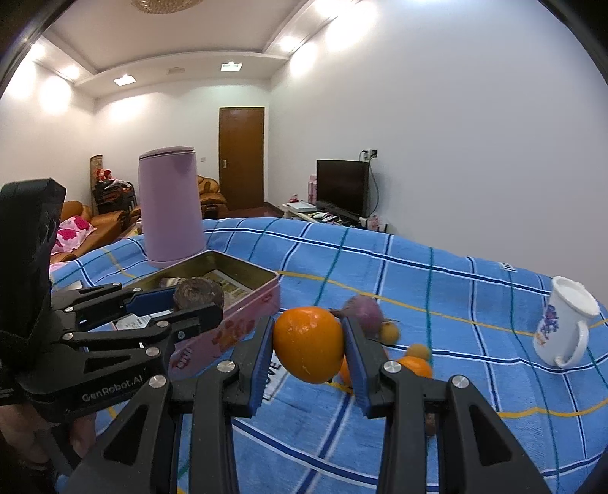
I'd like to know which is nearer the camera: point 235,203 or point 426,150. Reply in plain English.
=> From the camera's viewpoint, the closer of point 235,203 and point 426,150 is point 426,150.
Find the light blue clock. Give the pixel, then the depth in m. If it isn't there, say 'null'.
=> null
At which pixel can you see the blue checked cloth, and how far away, in m? If it isn't there, say 'null'.
=> 436,288, 0.31 metres
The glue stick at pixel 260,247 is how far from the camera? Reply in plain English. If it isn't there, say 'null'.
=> null
